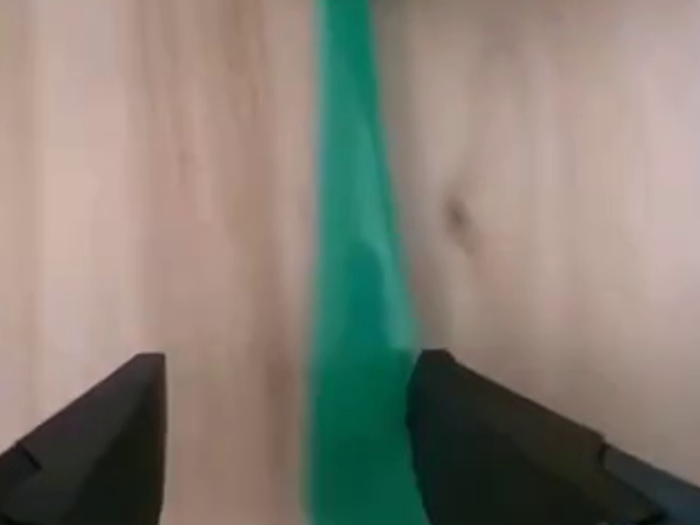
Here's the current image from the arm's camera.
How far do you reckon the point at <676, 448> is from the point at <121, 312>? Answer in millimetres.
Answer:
Just about 94 millimetres.
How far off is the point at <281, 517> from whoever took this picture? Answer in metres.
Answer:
0.125 metres.
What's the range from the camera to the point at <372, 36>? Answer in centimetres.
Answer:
Its depth is about 12.9 centimetres.
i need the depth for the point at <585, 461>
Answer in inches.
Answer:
That's 3.0 inches.
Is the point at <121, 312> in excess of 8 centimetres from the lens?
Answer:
yes
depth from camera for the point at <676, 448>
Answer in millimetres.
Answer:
Its depth is about 120 millimetres.
